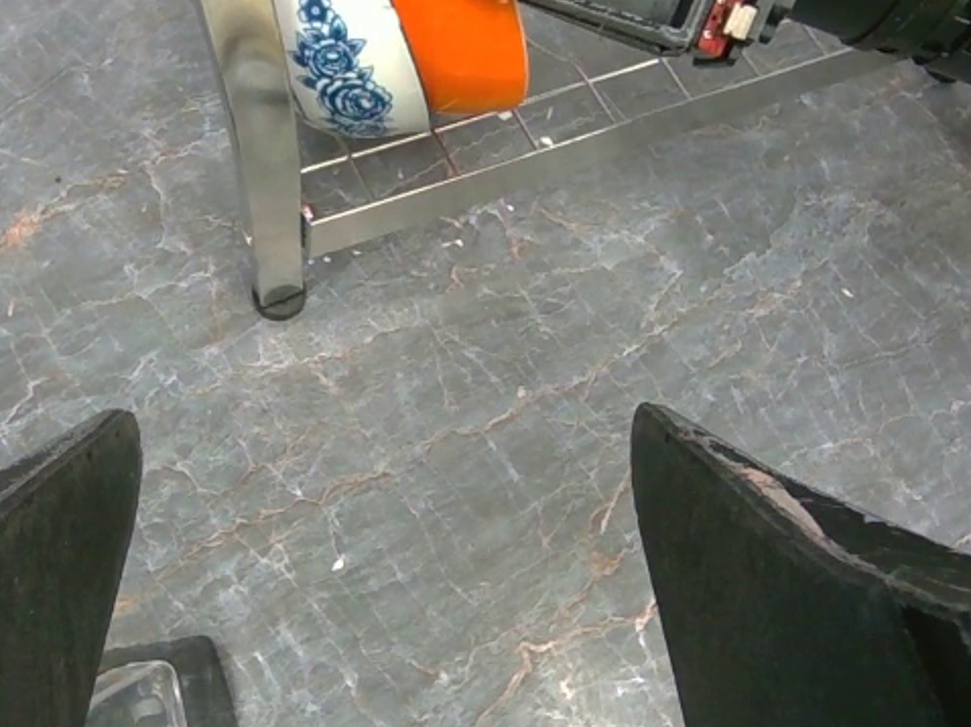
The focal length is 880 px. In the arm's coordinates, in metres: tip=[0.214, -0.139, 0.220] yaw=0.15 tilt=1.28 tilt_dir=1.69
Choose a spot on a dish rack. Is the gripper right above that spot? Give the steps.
Dish rack: pixel (592, 98)
Where the gripper would land: (337, 573)
Offset right in the picture ≈ 0.123 m
Offset up in the picture ≈ 0.228 m
Picture right, in the arm's axes = (cos(yaw), sin(yaw)) = (cos(0.15), sin(0.15)) = (0.989, 0.149)
Picture up, in the arm's axes = (-sin(yaw), cos(yaw)) = (-0.149, 0.989)
Move = offset right × picture right + offset up × picture up = 0.123 × (0.989, 0.149) + 0.228 × (-0.149, 0.989) = (0.088, 0.244) m
Goal = tip + move = (0.214, -0.139) + (0.088, 0.244) = (0.302, 0.105) m
Length of the move = √(0.088² + 0.244²) = 0.259 m
Lined up (within 0.02 m)? 0.259 ≥ 0.02, so no
